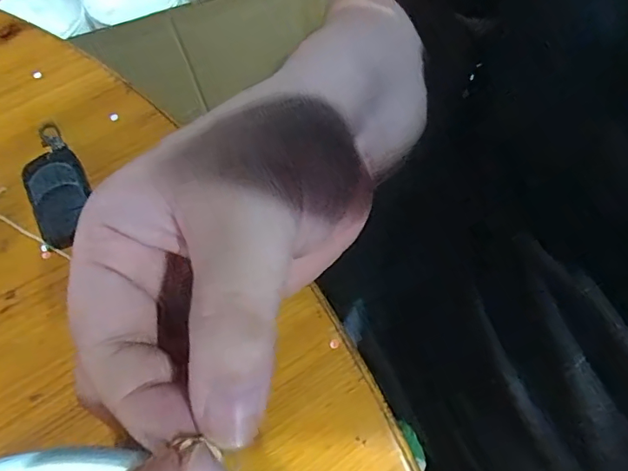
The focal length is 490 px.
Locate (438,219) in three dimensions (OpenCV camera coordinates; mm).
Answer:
(80, -10, 313)

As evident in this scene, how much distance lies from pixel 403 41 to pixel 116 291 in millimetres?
196

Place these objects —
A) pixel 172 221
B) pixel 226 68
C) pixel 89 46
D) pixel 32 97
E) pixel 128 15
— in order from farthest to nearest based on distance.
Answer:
pixel 128 15 > pixel 226 68 > pixel 89 46 > pixel 32 97 > pixel 172 221

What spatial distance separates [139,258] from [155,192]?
2.2 cm

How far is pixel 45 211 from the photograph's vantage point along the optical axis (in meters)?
0.30

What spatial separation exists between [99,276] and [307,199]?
67mm

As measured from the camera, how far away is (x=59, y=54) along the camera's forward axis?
358 mm

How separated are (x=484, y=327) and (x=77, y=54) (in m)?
0.34

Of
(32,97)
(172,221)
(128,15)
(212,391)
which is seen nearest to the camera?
(212,391)

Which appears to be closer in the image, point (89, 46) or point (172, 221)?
point (172, 221)

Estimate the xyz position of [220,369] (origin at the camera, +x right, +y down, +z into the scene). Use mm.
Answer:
(-23, 33, 126)

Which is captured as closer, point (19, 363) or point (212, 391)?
point (212, 391)

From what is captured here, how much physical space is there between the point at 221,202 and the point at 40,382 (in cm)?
20.7

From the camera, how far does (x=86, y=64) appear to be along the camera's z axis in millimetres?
353

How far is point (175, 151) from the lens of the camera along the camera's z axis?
0.15m

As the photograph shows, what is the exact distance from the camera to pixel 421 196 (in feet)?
1.04

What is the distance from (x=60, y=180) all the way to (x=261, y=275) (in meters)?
0.23

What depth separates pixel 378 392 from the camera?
263 mm

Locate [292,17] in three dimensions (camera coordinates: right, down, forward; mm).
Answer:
(-24, -245, 535)

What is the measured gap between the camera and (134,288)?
153mm

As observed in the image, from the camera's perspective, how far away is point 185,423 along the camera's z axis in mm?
128

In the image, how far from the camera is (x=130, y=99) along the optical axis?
0.34 metres

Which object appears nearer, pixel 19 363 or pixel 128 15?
pixel 19 363
